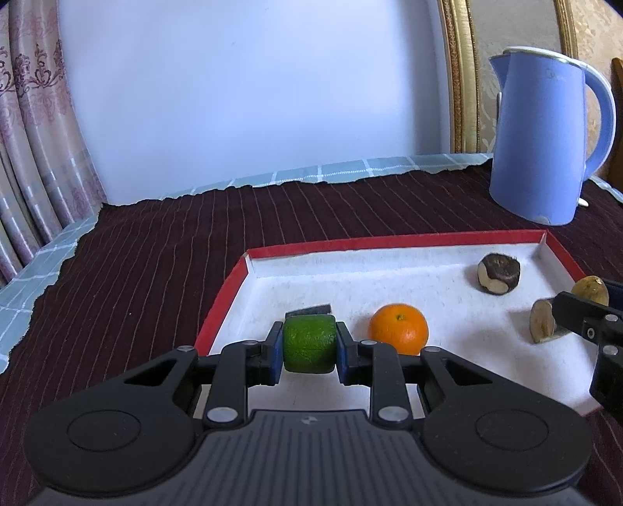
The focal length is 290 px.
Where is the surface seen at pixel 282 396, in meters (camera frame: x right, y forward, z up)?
(-0.018, 0.185, -0.095)

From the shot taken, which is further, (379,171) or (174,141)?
(174,141)

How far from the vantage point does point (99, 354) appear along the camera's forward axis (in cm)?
23.1

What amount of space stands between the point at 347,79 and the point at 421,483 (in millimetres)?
794

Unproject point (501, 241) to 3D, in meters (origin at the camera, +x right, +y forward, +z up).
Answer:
(0.188, 0.240, 0.017)

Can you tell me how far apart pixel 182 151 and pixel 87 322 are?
70.3cm

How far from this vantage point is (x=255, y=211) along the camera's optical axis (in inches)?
16.66

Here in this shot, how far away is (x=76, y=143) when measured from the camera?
2.564ft

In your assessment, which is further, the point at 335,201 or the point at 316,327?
the point at 335,201

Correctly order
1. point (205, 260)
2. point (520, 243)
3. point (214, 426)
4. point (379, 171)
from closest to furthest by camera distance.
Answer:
1. point (214, 426)
2. point (520, 243)
3. point (205, 260)
4. point (379, 171)

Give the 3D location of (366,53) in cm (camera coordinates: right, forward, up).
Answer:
(14.5, 59.6, 51.9)

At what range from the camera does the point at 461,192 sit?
0.38m

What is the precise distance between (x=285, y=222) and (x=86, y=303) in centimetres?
29.9

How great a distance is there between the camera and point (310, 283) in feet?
0.90

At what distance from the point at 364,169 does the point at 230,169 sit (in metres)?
0.49

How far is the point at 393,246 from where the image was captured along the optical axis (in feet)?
0.84

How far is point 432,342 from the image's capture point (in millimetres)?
199

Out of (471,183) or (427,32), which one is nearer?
(471,183)

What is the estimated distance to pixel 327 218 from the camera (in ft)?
1.23

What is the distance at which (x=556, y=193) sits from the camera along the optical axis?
0.27 metres

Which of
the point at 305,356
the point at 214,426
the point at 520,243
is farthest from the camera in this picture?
the point at 520,243

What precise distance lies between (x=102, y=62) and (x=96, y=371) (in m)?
1.01

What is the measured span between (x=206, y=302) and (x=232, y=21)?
0.75m
